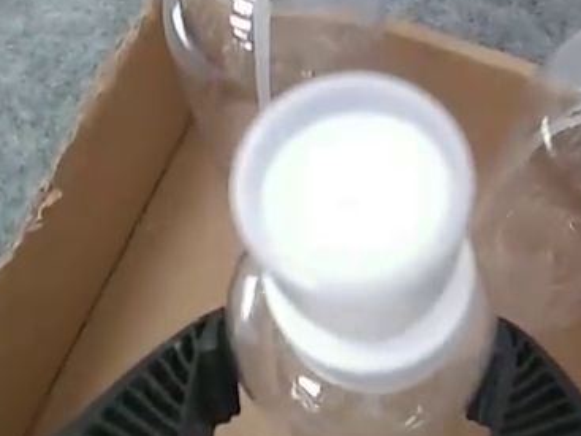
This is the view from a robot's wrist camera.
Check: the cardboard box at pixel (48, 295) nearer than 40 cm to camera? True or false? true
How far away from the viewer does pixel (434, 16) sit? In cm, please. around 25.4 cm
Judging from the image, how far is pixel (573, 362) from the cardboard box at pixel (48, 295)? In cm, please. around 14.4 cm
